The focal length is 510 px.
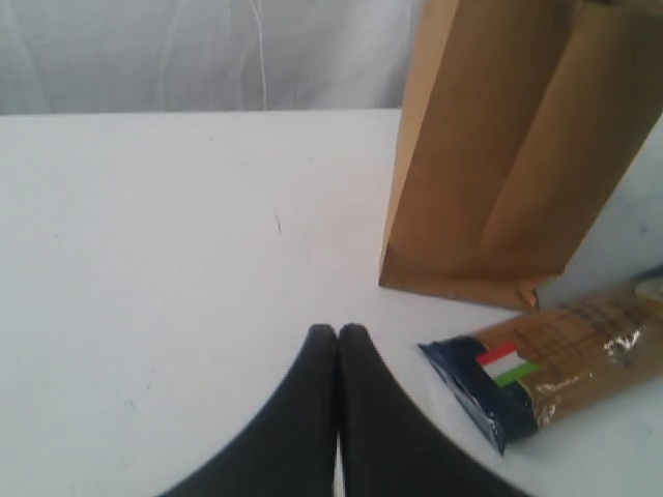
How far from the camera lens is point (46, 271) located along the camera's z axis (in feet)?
1.47

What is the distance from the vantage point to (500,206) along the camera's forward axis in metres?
0.39

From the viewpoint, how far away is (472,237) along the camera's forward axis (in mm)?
417

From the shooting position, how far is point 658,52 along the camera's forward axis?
11.43 inches

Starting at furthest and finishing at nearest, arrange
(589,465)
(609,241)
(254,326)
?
(609,241), (254,326), (589,465)

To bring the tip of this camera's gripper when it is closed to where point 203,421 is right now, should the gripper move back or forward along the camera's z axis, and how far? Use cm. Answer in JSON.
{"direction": "forward", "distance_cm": 23.1}

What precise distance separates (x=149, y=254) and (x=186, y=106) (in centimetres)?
38.8

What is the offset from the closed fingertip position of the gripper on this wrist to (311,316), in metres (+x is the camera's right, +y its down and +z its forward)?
(-0.018, 0.046, 0.315)

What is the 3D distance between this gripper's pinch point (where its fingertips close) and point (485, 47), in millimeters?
246

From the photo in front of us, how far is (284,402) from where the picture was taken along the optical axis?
0.08 metres

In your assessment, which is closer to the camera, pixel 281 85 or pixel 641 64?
pixel 641 64

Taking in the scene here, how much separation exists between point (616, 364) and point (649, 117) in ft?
0.60

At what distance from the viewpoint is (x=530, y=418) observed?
35.3cm

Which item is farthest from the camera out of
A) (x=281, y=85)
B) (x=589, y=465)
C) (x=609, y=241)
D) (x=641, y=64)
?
(x=281, y=85)

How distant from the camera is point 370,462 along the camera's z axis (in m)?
0.07

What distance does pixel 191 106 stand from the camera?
79.8cm

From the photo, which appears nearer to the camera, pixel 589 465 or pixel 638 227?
pixel 589 465

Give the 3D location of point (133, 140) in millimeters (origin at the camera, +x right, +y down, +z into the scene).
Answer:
(-244, -106, 637)

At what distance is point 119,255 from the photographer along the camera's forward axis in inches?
18.63

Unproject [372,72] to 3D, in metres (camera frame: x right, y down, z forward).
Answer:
(0.066, -0.239, 0.800)

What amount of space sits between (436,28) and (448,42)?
0.03 metres

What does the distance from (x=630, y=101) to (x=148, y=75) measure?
2.133 ft

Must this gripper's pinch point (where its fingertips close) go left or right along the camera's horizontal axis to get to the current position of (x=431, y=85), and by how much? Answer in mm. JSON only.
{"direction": "right", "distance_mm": 64}

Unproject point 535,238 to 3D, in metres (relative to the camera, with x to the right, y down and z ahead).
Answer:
(0.165, 0.011, 0.411)

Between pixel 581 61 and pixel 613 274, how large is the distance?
29.3 cm

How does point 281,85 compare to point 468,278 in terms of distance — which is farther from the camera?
point 281,85

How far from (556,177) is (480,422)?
0.592 feet
